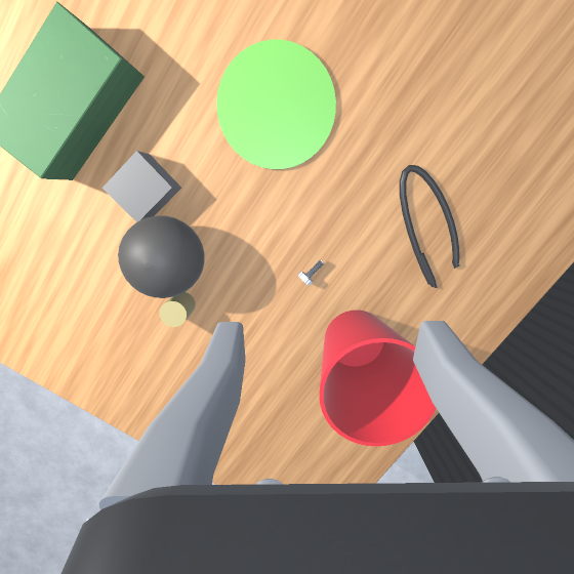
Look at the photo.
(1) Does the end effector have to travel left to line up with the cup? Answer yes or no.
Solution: No
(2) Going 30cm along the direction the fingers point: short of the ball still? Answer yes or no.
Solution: No
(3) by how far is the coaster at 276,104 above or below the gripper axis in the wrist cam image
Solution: Up 5.2cm
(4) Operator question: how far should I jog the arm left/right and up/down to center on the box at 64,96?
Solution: Left 17.1cm / up 5.9cm
